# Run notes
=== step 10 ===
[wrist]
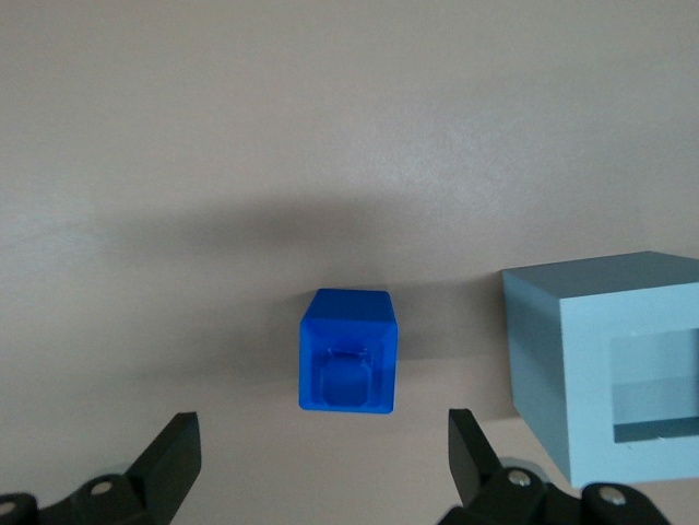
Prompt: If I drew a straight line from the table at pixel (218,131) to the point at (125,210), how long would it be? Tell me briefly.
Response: Just about 7.7 centimetres.

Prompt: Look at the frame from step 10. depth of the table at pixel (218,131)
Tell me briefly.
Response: Looks like 25.1 centimetres.

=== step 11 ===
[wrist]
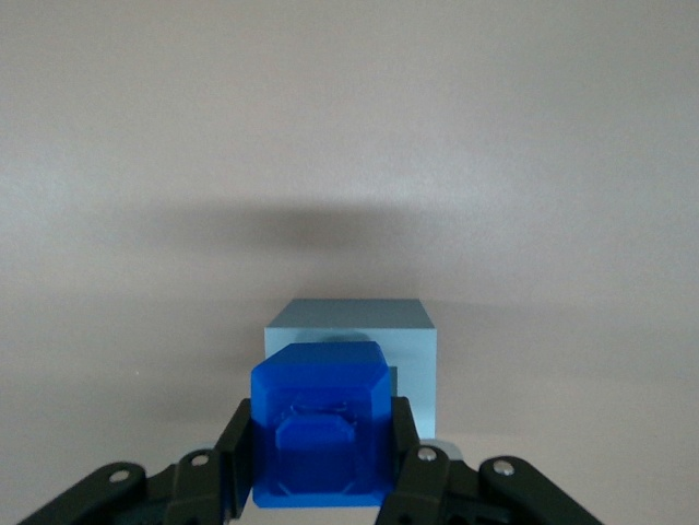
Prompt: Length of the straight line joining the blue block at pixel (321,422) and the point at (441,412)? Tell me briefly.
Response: Roughly 20.0 centimetres.

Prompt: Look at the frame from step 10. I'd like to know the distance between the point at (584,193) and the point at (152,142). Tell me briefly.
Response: Best guess: 26.2 centimetres.

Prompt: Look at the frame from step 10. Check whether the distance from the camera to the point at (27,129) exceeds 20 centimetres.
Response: yes

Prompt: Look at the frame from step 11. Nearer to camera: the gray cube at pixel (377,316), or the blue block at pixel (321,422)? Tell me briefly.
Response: Should be the blue block.

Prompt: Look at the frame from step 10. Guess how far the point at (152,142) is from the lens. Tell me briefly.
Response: Maybe 25.3 centimetres.

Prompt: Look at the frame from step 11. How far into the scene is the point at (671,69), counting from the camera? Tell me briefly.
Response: Somewhere near 27.4 centimetres.

